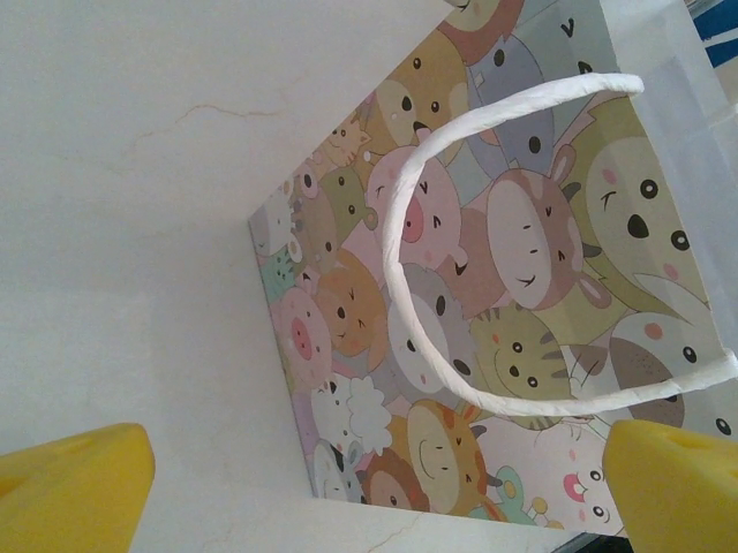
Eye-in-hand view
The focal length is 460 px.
Point (47,533) has a depth from the camera of 6.7 centimetres.
In camera coordinates, point (272,227) has a depth of 31.9 centimetres.
The depth of point (529,467) is 18.7 centimetres.
Of the two, point (253,232) and point (450,375), the farther is point (253,232).
The direct distance between point (272,227) and point (529,467) works out to 22.0 centimetres.
